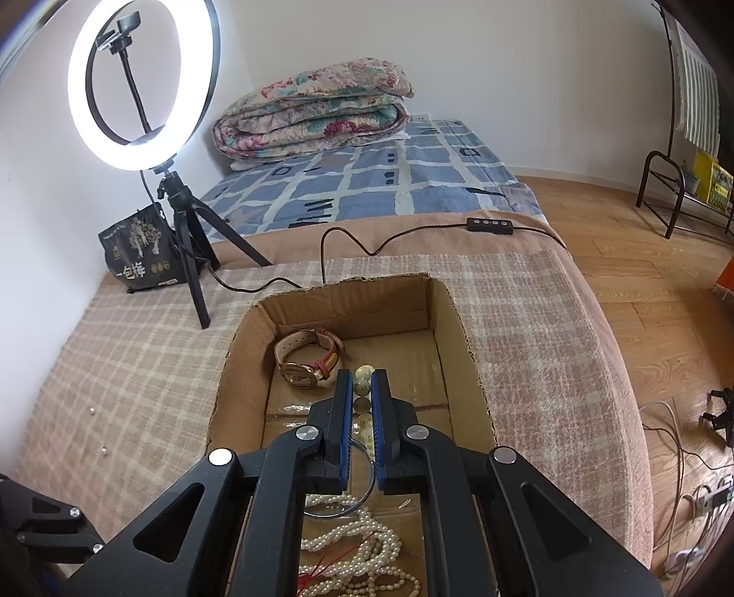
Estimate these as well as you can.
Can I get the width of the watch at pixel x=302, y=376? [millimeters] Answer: about 58 millimeters
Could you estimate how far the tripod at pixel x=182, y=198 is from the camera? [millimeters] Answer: about 278 millimeters
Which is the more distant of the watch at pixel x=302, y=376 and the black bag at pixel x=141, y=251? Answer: the black bag
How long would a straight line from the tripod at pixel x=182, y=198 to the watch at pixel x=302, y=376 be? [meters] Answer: about 0.260 meters
